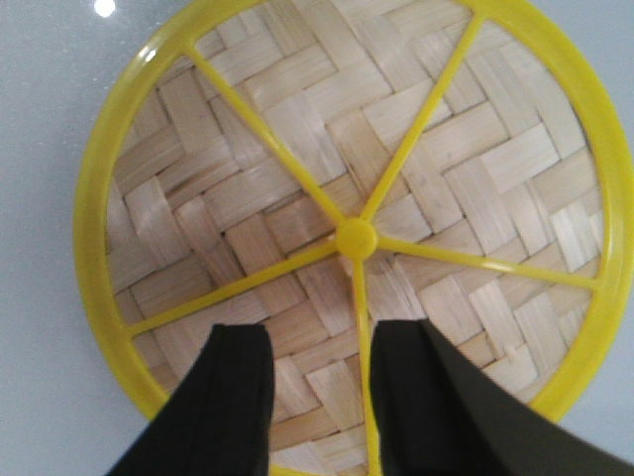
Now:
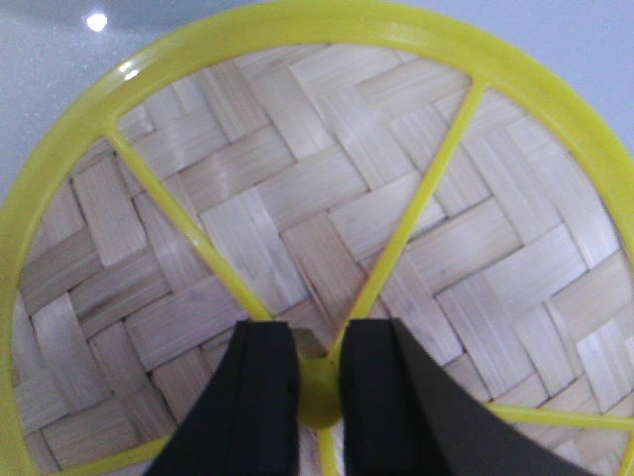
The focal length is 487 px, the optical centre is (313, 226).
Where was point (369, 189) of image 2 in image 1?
[393, 92]
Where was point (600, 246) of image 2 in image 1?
[571, 142]
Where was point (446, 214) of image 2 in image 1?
[452, 112]
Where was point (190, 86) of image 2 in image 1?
[253, 15]
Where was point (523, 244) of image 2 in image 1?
[510, 136]
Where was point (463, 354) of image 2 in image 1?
[463, 219]
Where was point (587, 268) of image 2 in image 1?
[560, 158]
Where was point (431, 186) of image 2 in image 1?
[441, 91]
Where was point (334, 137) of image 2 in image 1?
[366, 53]
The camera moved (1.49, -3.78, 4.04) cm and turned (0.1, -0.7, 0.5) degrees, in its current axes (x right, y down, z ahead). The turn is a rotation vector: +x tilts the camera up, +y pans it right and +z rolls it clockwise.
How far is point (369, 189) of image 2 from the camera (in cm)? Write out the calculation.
Same point in image 1: (393, 92)
Lens distortion: small
Corrected for the turn = (393, 92) rotated by (-0.1, 0.7, -0.5) degrees = (398, 92)
Disparity in y = 92 - 189 = -97 px
Pixels from centre = 92 - 226 = -134 px
Depth = (focal length * move down - pixels from centre * move ahead) / disparity = (487 * (-3.78) - (-134) * 4.04) / (-97) = (-1840.86 - (-541.36)) / (-97) = -1299.5 / (-97) = 13.4 cm
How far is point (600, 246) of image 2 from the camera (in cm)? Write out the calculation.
Same point in image 1: (571, 142)
Lens distortion: small
Corrected for the turn = (571, 142) rotated by (-0.1, 0.7, -0.5) degrees = (578, 140)
Disparity in y = 140 - 246 = -106 px
Pixels from centre = 140 - 226 = -86 px
Depth = (focal length * move down - pixels from centre * move ahead) / disparity = (487 * (-3.78) - (-86) * 4.04) / (-106) = (-1840.86 - (-347.44)) / (-106) = -1493.42 / (-106) = 14.1 cm
